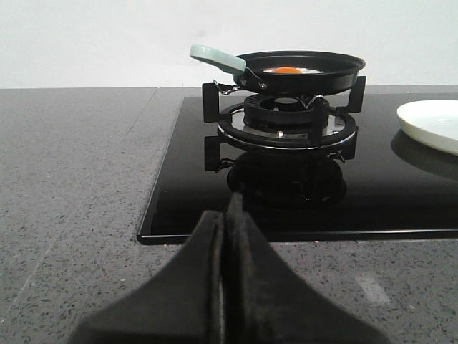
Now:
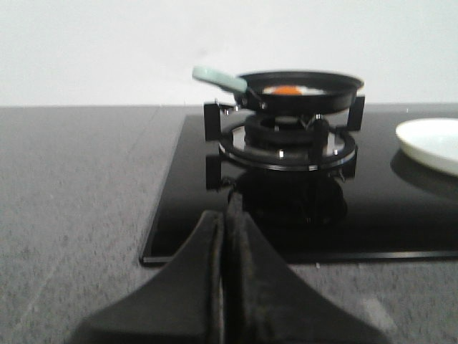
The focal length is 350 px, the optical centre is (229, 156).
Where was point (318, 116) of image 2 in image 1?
[318, 97]
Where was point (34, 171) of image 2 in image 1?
[31, 152]
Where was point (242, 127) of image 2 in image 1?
[241, 110]
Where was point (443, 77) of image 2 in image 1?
[444, 60]
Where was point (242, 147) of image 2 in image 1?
[241, 129]
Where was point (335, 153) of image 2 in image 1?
[335, 134]
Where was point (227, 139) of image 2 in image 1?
[226, 121]
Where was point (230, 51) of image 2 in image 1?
[229, 33]
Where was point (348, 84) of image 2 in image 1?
[349, 64]
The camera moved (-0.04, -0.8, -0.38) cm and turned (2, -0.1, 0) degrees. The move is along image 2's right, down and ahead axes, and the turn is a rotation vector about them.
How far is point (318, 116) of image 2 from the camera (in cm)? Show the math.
Match in image 1: (318, 97)
Lens distortion: small
With the camera's turn undone = (318, 97) rotated by (-2, 0.1, 0) degrees = (318, 109)
Parallax in y = 109 − 116 = -7 px, too small to triangulate
Estimated depth ≈ 38.2 cm
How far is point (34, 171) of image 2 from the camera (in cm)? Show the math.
Match in image 1: (31, 152)
Lens distortion: small
With the camera's turn undone = (31, 152) rotated by (-2, 0.1, 0) degrees = (32, 164)
Parallax in y = 164 − 171 = -7 px, too small to triangulate
Estimated depth ≈ 40.7 cm
